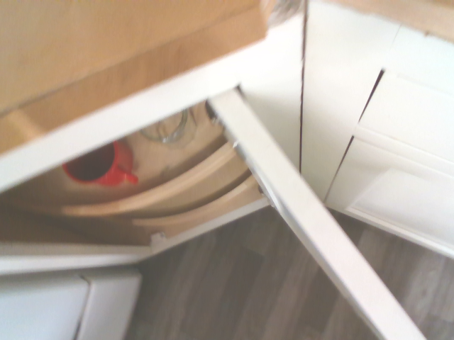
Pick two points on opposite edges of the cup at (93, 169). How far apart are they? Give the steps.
Real size ≈ 9.8 cm
Edge pixels: (69, 175), (132, 160)
Size in pixels = √((132 − 69)² + (175 − 160)²) = 65 px
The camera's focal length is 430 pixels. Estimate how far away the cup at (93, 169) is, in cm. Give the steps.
Distance = focal length × real size ÷ size in pixels = 430 × 9.8 ÷ 65 = 64.8 cm
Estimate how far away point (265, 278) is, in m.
1.13
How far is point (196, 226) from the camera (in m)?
1.11
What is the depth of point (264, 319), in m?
1.11
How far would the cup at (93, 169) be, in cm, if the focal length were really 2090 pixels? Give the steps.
Distance = focal length × real size ÷ size in pixels = 2090 × 9.8 ÷ 65 = 315.1 cm
